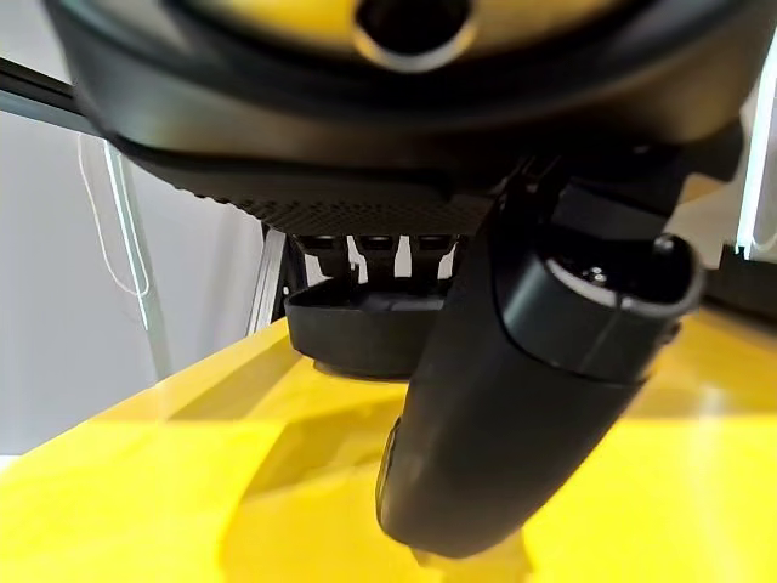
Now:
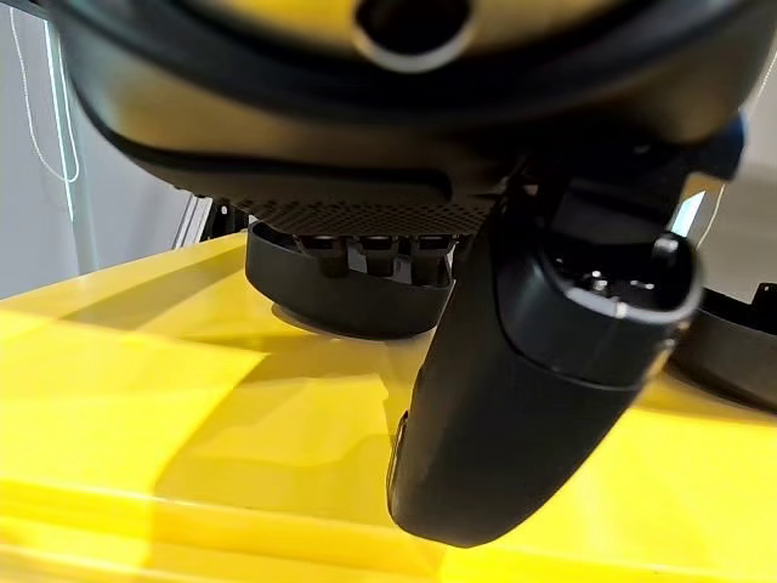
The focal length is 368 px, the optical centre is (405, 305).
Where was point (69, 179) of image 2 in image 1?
[141, 293]
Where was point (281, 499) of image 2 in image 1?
out of view
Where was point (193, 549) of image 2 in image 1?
out of view
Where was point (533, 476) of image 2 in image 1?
on the gripper
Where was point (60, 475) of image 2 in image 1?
out of view
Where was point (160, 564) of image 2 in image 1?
out of view
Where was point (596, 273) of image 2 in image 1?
on the gripper
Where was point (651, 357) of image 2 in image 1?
on the gripper
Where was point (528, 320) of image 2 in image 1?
on the gripper
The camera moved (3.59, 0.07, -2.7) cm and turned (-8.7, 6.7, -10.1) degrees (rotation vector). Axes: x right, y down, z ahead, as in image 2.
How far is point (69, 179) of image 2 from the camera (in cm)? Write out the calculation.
In image 1: (141, 293)
Lens distortion: small
With the camera's turn undone = (141, 293) rotated by (8.7, -6.7, 10.1) degrees = (73, 176)
Disparity in x = 73 - 69 = 4 px, too small to triangulate
Depth ~ 81.8 cm
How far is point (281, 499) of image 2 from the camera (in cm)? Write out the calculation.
In image 1: out of view, so can't triangulate
Depth ~ 11.9 cm
